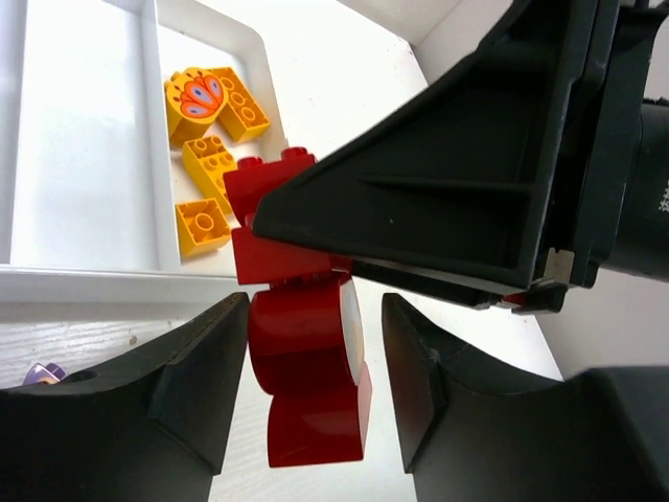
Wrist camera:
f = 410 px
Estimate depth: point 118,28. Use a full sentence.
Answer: The estimated depth of point 118,28 from the camera is 32.8 cm.
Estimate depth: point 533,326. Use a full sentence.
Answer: The estimated depth of point 533,326 from the camera is 60.3 cm.
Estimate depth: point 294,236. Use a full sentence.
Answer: The estimated depth of point 294,236 from the camera is 12.5 cm.
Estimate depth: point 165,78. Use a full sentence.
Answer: The estimated depth of point 165,78 from the camera is 33.8 cm.
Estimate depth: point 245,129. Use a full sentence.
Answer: The estimated depth of point 245,129 from the camera is 34.0 cm.
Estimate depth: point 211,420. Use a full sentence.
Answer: The estimated depth of point 211,420 from the camera is 10.6 cm.
